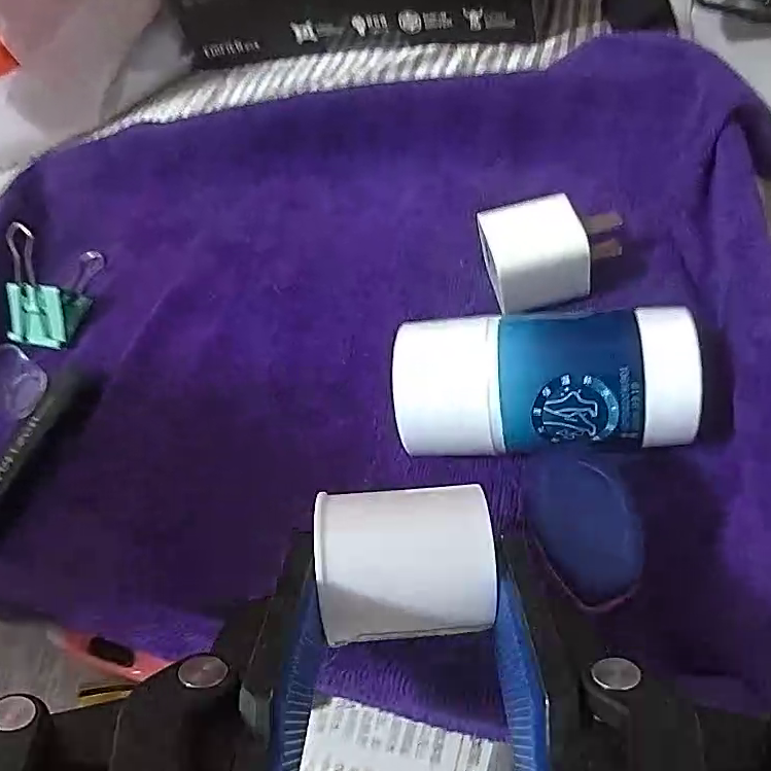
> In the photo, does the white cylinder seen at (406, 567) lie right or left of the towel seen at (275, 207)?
Right
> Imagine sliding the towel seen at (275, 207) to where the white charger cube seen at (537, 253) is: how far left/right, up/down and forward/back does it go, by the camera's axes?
9.3 cm to the right, 3.8 cm down and 7.7 cm back
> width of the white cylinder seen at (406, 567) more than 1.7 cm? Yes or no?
Yes
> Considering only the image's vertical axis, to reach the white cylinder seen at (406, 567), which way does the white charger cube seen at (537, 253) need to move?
Down
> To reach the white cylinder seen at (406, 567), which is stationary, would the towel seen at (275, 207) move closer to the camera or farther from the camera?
Closer
